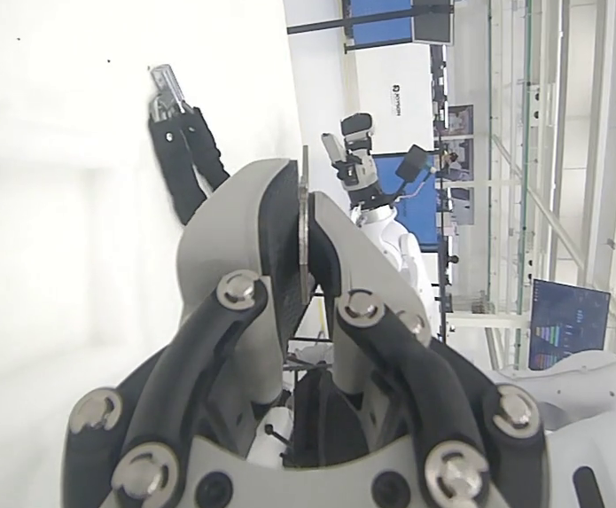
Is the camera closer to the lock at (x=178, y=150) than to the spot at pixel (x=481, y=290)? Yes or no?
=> yes
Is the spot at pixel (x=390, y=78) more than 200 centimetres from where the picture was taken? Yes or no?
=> yes
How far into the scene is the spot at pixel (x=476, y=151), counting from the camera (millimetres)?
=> roughly 5016 millimetres
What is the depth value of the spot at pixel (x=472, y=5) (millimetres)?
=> roughly 4311 millimetres
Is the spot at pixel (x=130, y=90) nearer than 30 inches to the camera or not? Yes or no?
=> yes
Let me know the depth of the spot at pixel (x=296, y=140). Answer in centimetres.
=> roughly 76.7 centimetres
